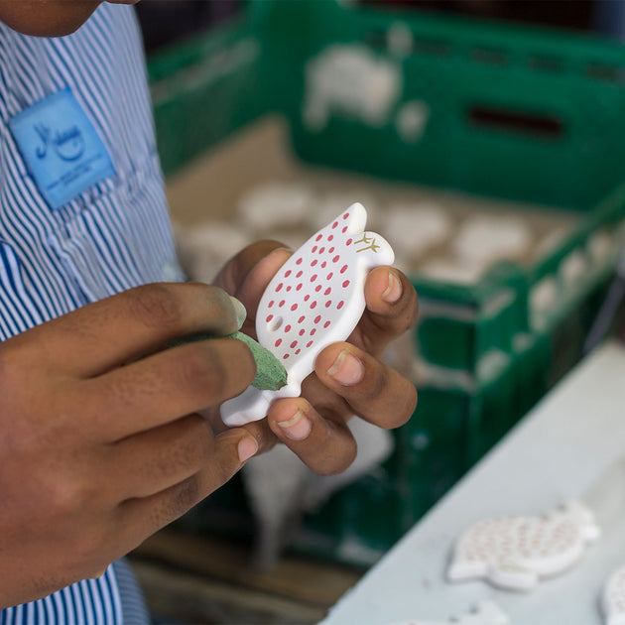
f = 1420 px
Prompt: How do the crate handle slot and the white ceramic bird ornament near (312, 305) compare, which is closer to the camera?
Response: the white ceramic bird ornament

Prompt: How far back from the lens is the green sponge?
Response: roughly 49.2 cm

Prompt: What's the overall length of the crate handle slot?
Response: roughly 10.7 cm

Prompt: If you measured the white ceramic bird ornament near (312, 305) with a tape, what would you get along its longest side?
Response: roughly 9.3 cm

